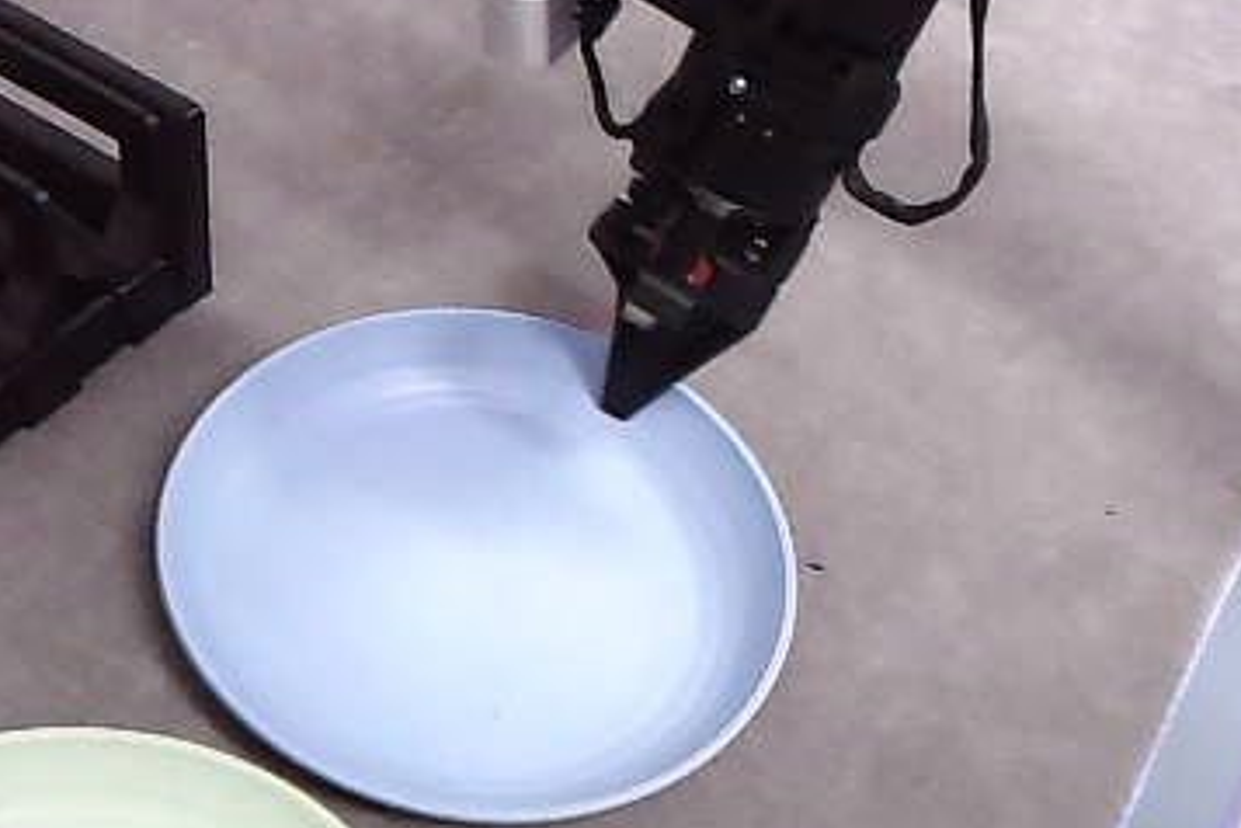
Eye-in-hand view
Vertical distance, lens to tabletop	41.3cm
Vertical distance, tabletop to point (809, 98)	15.2cm
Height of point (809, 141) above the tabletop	13.9cm
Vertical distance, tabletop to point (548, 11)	16.0cm
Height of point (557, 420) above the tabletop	0.0cm
